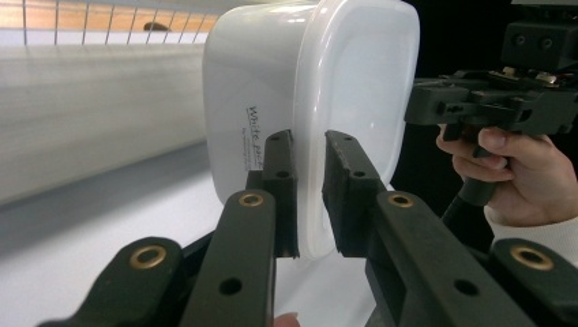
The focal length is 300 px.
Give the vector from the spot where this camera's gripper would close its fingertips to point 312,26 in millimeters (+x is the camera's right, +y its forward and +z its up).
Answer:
(-1, 1, 59)

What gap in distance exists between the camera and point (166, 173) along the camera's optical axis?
0.33 metres

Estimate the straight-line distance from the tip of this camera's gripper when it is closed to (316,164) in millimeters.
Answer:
18

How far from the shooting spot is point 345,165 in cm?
8.8

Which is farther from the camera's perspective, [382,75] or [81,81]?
[81,81]

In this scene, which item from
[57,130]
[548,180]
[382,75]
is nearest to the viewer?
[382,75]

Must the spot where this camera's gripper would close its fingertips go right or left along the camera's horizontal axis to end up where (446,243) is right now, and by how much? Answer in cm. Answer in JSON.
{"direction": "right", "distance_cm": 2.2}

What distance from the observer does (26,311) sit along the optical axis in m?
0.21

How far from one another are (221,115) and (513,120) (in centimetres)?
18.3

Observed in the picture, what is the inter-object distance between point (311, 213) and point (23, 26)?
0.37 meters

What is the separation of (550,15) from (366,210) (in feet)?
0.81

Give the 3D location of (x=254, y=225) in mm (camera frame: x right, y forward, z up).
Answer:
(-7, 66, -14)

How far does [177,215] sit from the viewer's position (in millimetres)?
312

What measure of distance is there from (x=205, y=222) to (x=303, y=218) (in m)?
0.22

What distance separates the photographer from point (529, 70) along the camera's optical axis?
22.2 cm

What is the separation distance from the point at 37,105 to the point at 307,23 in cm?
29.3

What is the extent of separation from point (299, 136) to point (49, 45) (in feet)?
1.14

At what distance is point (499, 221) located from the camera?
11.08 inches

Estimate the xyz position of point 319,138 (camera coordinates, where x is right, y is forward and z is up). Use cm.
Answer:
(1.3, 12.4, 1.0)

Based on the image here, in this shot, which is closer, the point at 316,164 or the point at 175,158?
the point at 316,164

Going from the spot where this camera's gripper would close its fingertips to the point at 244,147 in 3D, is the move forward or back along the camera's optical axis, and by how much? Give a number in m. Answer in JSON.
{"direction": "forward", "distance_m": 0.057}

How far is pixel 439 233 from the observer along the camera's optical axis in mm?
63

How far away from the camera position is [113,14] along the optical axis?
1.211 ft

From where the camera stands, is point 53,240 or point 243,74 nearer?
point 243,74

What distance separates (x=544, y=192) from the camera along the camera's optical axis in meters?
0.24

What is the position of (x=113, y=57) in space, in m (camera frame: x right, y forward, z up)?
(-0.213, 0.359, 0.129)

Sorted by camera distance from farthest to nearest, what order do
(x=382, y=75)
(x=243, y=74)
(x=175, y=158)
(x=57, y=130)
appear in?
(x=175, y=158) > (x=57, y=130) > (x=382, y=75) > (x=243, y=74)
